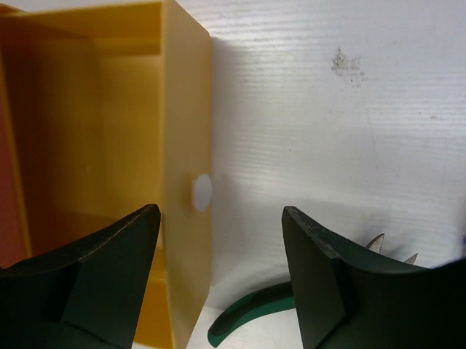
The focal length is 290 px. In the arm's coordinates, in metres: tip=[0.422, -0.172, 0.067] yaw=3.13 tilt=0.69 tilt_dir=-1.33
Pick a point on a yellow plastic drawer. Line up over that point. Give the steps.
Yellow plastic drawer: pixel (105, 105)
Spot straight below the gripper: (235, 190)
Gap right in the picture ≈ -0.092 m
Gap up in the picture ≈ 0.056 m
Picture right, in the arm's axes = (cos(yaw), sin(yaw)) = (cos(3.13), sin(3.13)) = (-1.000, 0.012)
Picture up, in the arm's axes = (-sin(yaw), cos(yaw)) = (-0.012, -1.000)
Move = gap right × picture right + gap up × picture up = -0.092 × (-1.000, 0.012) + 0.056 × (-0.012, -1.000) = (0.091, -0.057) m
New position = tip + move = (0.422, -0.172) + (0.091, -0.057) = (0.513, -0.229) m
Distance to move = √(0.091² + (-0.057)²) = 0.107 m
Already lined up (within 0.02 m)? 0.107 ≥ 0.02, so no
